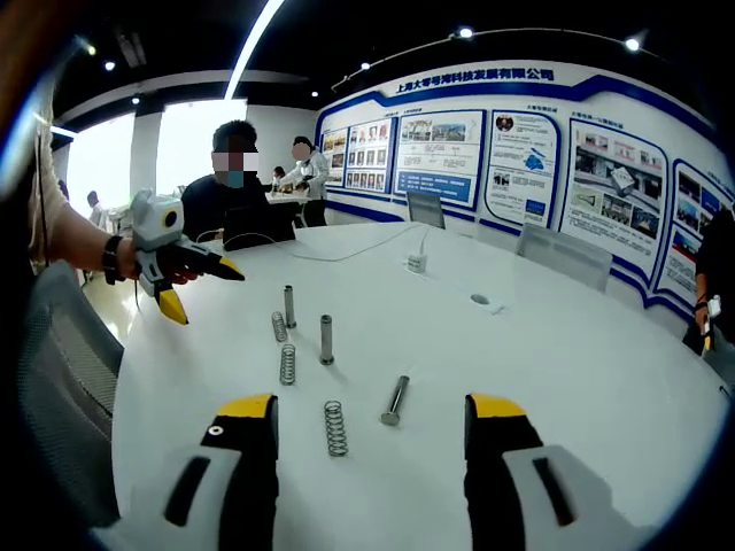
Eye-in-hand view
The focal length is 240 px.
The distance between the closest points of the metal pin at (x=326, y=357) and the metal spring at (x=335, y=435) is 5.5 cm.
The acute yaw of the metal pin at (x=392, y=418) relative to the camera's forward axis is 21°.
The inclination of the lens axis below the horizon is 22°.
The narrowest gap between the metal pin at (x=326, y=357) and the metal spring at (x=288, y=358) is 2.8 cm.
